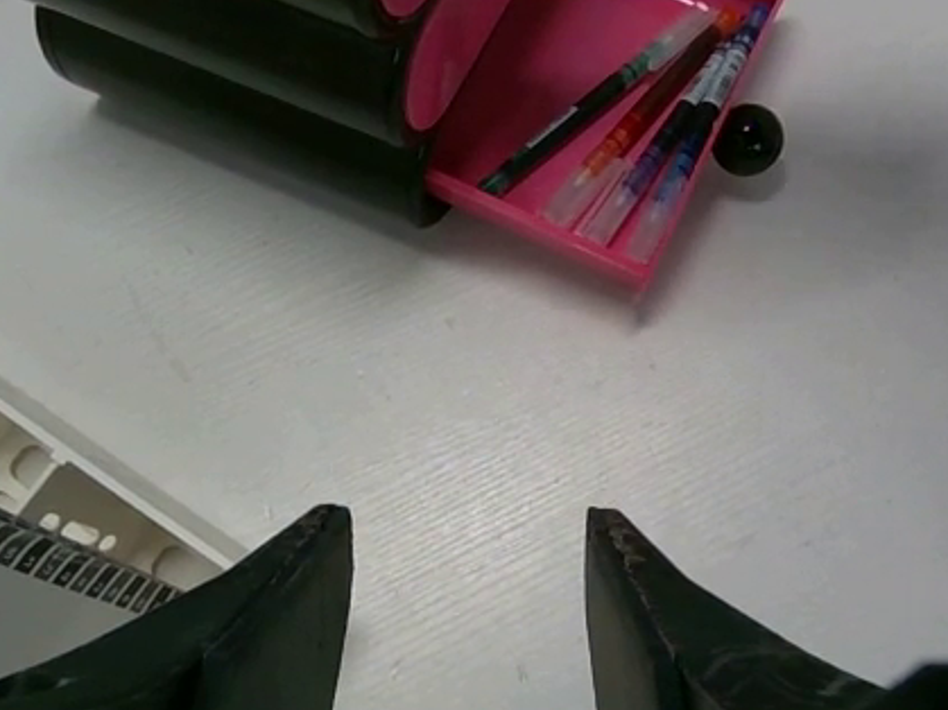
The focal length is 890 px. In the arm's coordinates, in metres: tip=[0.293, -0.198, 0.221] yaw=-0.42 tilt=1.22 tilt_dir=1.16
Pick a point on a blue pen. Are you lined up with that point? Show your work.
Blue pen: pixel (657, 213)
Where the gripper would land, going straight down: (496, 646)
Gap right in the picture ≈ 0.070 m
Gap up in the picture ≈ 0.178 m
Picture right, in the arm's axes = (cos(yaw), sin(yaw)) = (cos(-0.42), sin(-0.42)) = (0.913, -0.408)
Picture up, in the arm's axes = (-sin(yaw), cos(yaw)) = (0.408, 0.913)
Move = gap right × picture right + gap up × picture up = 0.070 × (0.913, -0.408) + 0.178 × (0.408, 0.913) = (0.137, 0.134) m
Goal = tip + move = (0.293, -0.198) + (0.137, 0.134) = (0.430, -0.064) m
Length of the move = √(0.137² + 0.134²) = 0.192 m
Lined up (within 0.02 m)? 0.192 ≥ 0.02, so no
